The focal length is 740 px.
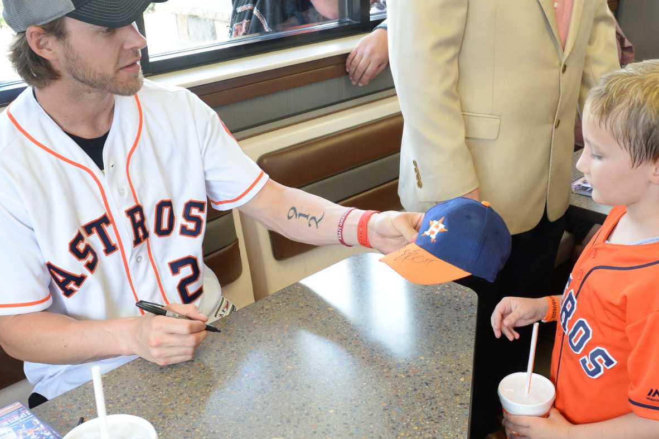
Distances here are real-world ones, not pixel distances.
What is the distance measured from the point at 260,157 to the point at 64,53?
0.80m

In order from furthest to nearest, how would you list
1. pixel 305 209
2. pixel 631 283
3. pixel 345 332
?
pixel 305 209 → pixel 345 332 → pixel 631 283

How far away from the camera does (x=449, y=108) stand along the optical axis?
6.29ft

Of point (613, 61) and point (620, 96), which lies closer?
point (620, 96)

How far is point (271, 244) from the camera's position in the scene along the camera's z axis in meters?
2.33

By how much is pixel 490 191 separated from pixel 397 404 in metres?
0.94

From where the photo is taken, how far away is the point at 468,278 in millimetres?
2145

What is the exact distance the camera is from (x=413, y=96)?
1.92 metres

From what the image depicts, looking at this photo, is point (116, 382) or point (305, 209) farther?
point (305, 209)

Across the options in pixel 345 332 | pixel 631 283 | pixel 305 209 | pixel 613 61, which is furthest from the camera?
pixel 613 61

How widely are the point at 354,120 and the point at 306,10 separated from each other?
584 millimetres

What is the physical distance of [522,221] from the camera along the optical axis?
2091mm

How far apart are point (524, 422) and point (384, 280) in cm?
53

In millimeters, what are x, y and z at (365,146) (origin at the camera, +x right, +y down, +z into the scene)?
(129, -254, 2591)

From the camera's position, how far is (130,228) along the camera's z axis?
169 cm

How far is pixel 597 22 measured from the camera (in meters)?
2.25

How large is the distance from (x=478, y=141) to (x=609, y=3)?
2571 millimetres

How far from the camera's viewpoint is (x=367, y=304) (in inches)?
62.6

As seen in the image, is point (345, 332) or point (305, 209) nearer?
point (345, 332)

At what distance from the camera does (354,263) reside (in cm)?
178

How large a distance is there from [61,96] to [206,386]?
72 centimetres

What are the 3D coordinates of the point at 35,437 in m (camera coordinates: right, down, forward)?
(-0.47, 0.35, 1.22)

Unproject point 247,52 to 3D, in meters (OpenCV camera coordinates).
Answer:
(-0.28, -0.57, 2.60)
